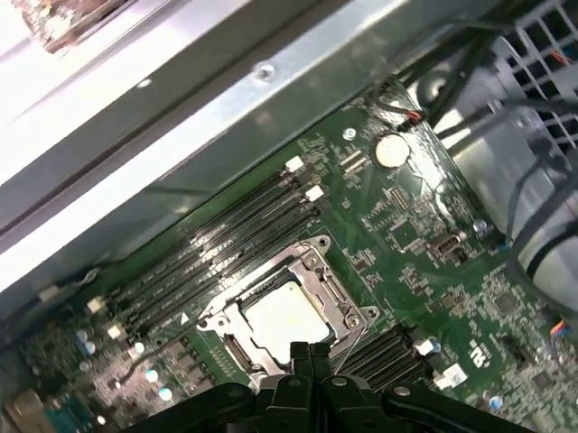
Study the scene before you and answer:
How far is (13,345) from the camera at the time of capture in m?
0.23

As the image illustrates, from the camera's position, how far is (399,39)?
0.512ft

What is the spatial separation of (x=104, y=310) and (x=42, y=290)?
4.4 cm

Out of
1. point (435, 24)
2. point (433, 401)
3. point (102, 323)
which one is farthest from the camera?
point (102, 323)

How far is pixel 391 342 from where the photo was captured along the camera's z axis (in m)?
0.23

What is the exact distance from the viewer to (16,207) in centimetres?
7.7

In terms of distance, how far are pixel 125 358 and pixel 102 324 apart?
0.03m

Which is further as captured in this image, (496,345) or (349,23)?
(496,345)

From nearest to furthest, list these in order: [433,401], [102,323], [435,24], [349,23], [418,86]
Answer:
[349,23] < [433,401] < [435,24] < [102,323] < [418,86]

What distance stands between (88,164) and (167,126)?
1.9 centimetres

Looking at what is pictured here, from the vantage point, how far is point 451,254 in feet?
0.74

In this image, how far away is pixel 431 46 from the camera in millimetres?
229

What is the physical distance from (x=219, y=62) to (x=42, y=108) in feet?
0.76

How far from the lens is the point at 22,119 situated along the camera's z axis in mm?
244

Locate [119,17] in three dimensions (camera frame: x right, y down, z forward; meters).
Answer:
(-0.113, -0.137, 0.239)

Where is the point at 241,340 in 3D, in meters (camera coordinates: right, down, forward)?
(-0.029, 0.076, 0.226)

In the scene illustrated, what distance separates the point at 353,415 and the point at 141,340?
181 millimetres

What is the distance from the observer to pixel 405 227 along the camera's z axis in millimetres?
226

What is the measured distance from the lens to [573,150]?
217 mm

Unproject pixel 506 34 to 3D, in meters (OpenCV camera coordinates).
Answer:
(0.129, -0.110, 0.209)

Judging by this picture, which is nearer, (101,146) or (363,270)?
(101,146)

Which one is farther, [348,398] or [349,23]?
[348,398]

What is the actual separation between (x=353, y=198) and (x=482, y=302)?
108 millimetres
